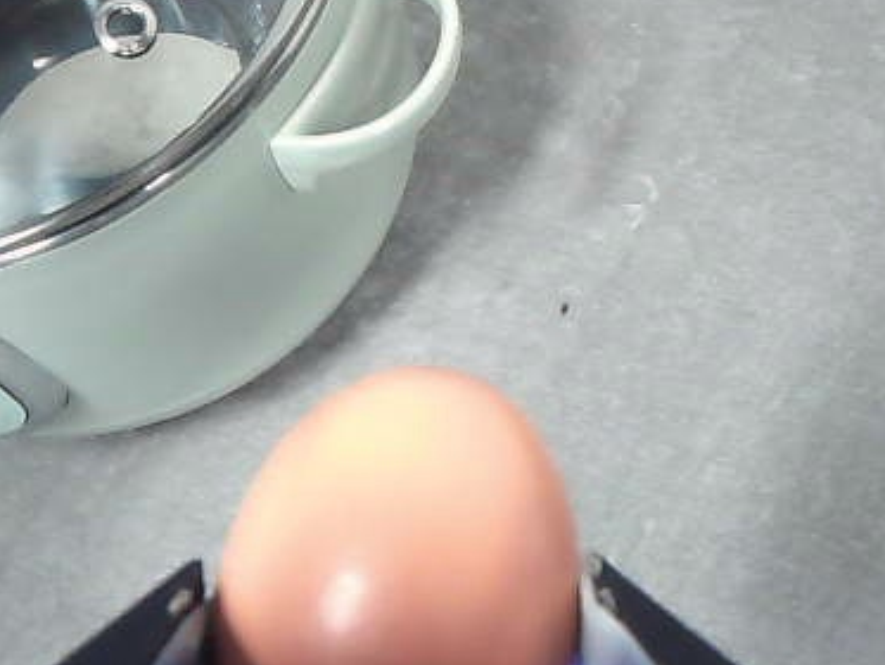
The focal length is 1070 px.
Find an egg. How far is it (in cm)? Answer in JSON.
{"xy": [399, 611], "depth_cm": 10.6}
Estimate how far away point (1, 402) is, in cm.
32.3
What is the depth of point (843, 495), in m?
0.351
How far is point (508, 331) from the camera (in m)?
0.391
